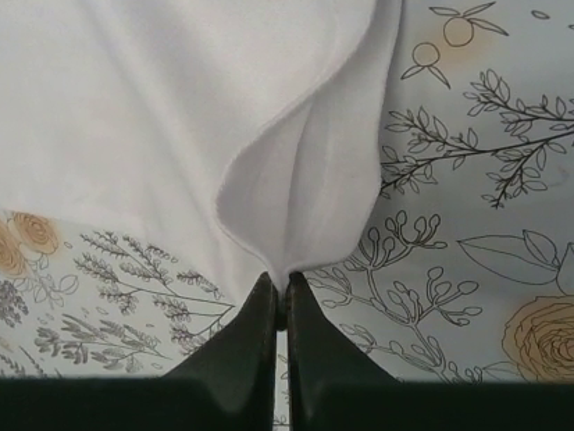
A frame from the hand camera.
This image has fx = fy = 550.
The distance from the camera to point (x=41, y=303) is 282 millimetres.
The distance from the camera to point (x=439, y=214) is 147 millimetres.
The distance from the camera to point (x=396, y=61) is 131 millimetres.
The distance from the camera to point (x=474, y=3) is 117 millimetres.
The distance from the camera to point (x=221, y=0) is 142 millimetres.
